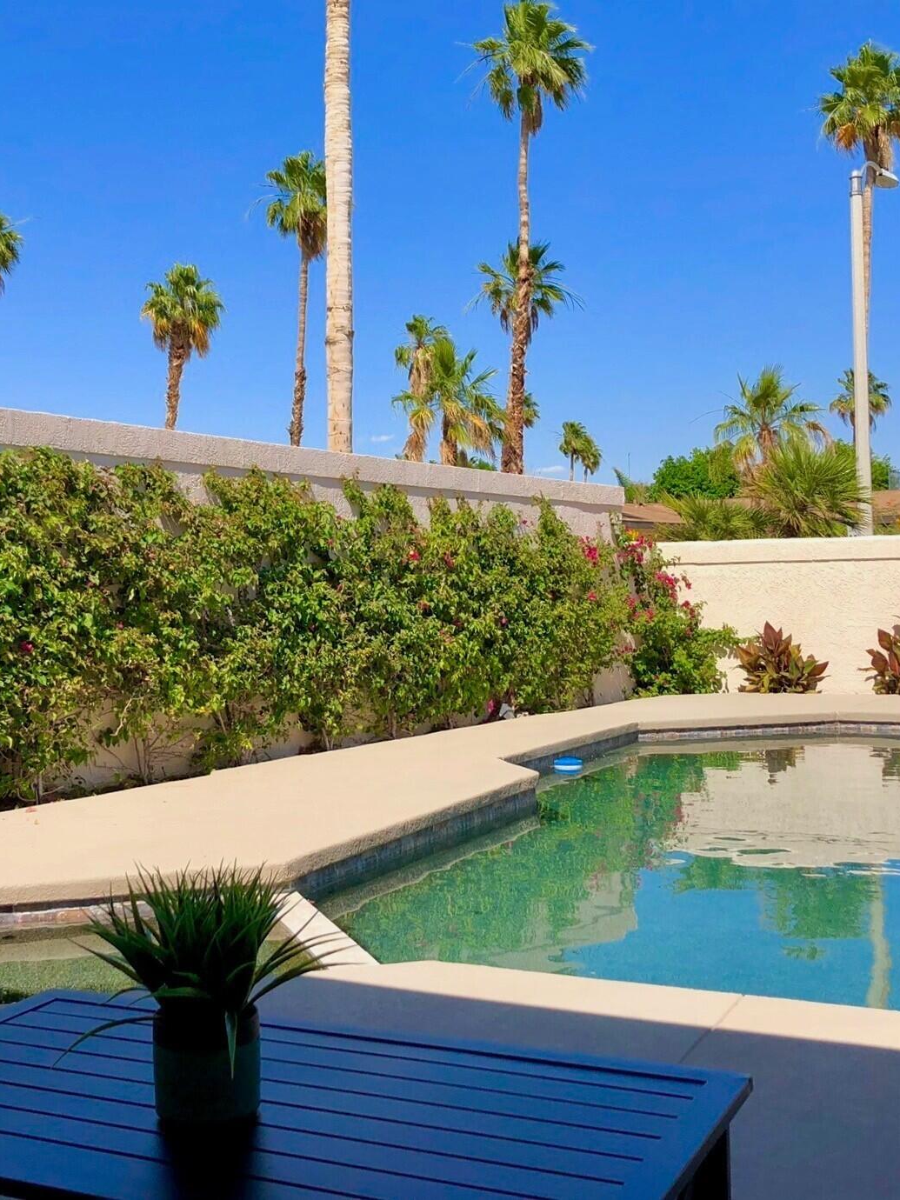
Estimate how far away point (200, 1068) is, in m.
1.903
